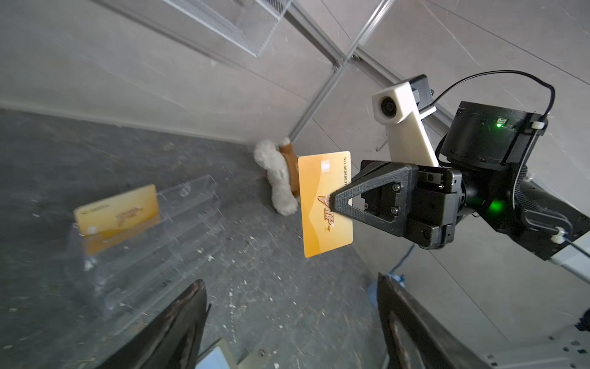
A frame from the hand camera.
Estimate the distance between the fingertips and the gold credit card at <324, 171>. 112 mm
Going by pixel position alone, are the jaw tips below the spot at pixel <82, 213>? yes
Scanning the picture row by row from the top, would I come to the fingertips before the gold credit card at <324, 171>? no
